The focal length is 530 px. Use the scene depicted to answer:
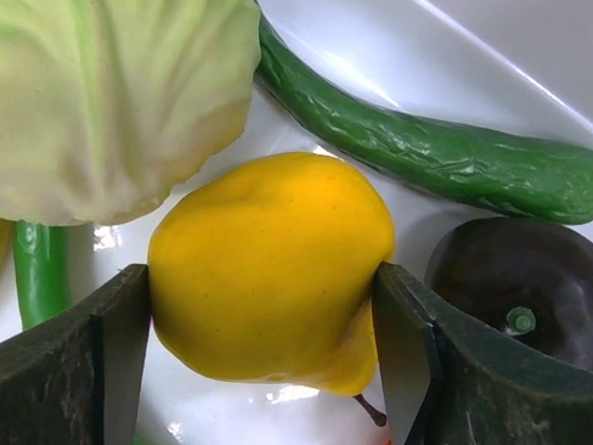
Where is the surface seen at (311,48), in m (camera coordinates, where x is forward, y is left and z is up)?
(0.187, -0.005, 0.062)

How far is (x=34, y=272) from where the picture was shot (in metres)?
0.166

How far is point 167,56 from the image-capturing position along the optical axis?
113 mm

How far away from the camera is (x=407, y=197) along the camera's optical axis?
0.655 ft

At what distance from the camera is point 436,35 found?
0.566 feet

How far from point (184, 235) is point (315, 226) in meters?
0.032

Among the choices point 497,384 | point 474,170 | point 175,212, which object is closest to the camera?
point 497,384

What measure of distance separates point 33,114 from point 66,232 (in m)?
0.076

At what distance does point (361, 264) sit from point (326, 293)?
0.042ft

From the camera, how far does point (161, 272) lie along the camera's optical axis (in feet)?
0.430

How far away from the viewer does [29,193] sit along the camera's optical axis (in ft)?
0.385

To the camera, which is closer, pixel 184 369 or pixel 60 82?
pixel 60 82

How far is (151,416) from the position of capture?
0.195 metres

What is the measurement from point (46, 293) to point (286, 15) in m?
0.124

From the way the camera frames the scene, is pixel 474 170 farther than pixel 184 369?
No

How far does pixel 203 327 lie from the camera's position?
12.5 centimetres

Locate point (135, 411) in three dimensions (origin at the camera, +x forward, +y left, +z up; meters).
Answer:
(0.127, 0.039, -0.046)

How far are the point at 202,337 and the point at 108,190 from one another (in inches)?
1.62

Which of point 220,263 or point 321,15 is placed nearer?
point 220,263

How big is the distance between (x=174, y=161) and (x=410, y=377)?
0.073 m

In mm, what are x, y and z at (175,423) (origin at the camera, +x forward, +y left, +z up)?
(196, 45, -75)

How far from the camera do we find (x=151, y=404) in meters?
0.195

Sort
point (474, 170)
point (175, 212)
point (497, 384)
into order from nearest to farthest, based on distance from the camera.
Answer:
point (497, 384) < point (175, 212) < point (474, 170)
